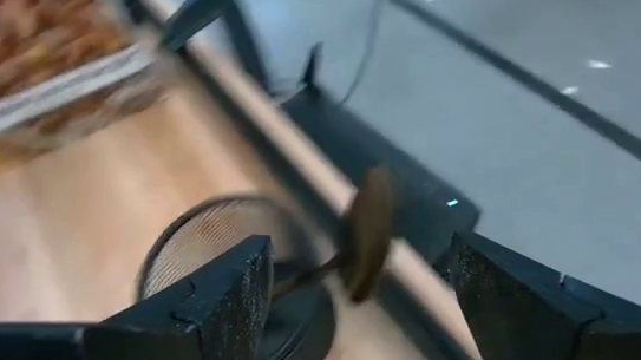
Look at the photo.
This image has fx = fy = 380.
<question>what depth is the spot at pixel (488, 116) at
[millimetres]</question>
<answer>1296</answer>
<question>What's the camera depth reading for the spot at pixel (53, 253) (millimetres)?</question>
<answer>319</answer>
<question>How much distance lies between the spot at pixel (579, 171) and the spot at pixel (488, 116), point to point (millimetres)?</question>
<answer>328</answer>
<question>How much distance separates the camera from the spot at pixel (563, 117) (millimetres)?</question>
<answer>1248</answer>
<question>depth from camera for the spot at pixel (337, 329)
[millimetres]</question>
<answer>253</answer>
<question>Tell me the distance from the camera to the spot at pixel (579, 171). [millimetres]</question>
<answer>1142</answer>
